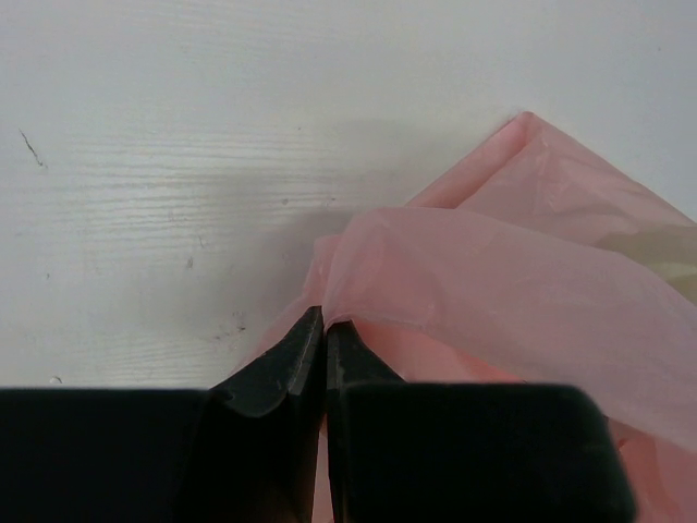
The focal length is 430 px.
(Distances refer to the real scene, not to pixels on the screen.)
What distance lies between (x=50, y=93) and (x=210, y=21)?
84mm

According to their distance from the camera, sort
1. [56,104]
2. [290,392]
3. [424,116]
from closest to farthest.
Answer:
[290,392], [56,104], [424,116]

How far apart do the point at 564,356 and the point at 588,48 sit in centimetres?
19.8

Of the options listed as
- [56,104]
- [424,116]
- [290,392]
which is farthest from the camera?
[424,116]

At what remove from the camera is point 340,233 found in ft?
0.78

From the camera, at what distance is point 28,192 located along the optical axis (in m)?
0.20

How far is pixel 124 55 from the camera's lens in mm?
204

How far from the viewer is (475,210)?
0.841 ft

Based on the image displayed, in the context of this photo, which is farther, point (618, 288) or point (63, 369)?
point (618, 288)

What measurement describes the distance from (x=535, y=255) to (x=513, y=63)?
11.8 centimetres

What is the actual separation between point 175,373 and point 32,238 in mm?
97

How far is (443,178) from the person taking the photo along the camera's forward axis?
0.25 m

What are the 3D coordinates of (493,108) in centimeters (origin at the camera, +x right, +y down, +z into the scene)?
(9.2, -9.7, 25.8)

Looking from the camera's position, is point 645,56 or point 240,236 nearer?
point 240,236

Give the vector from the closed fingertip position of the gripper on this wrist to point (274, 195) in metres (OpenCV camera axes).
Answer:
(-0.032, -0.056, 0.081)

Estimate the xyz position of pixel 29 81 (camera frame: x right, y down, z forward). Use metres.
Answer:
(-0.146, -0.087, 0.196)

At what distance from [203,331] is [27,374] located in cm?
8.7

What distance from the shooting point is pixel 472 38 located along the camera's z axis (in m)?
0.25

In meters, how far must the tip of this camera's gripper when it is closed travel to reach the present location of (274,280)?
0.09

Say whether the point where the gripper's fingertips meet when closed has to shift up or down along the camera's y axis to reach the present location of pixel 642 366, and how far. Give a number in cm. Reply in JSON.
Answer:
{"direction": "down", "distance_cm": 4.7}

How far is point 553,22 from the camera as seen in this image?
261 millimetres

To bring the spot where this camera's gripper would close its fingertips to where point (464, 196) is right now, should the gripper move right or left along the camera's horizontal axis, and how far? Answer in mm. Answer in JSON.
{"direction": "right", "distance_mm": 78}

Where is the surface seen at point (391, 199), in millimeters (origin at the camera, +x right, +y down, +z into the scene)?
(28, -40, 248)

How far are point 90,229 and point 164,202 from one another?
0.04 m

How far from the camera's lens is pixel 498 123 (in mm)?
259

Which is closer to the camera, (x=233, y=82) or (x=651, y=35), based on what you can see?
(x=233, y=82)

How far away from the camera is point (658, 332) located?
275 mm
